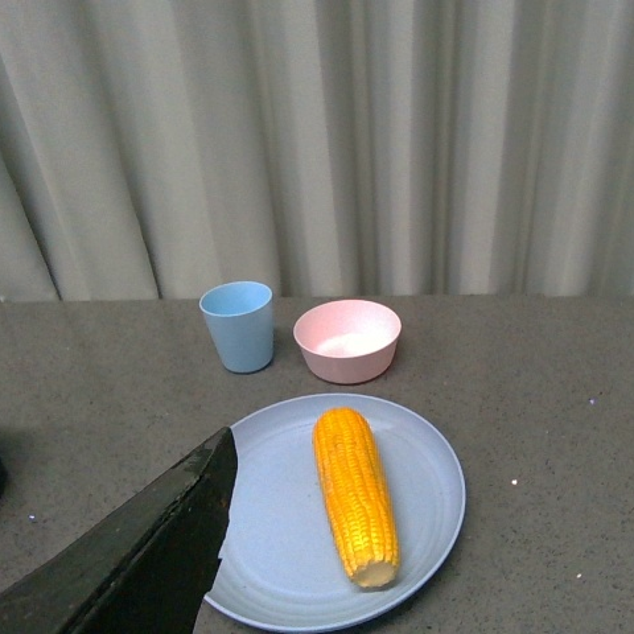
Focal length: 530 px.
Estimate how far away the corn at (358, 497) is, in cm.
38.3
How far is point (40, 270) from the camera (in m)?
0.723
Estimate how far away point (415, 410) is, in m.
0.528
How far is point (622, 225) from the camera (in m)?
0.729
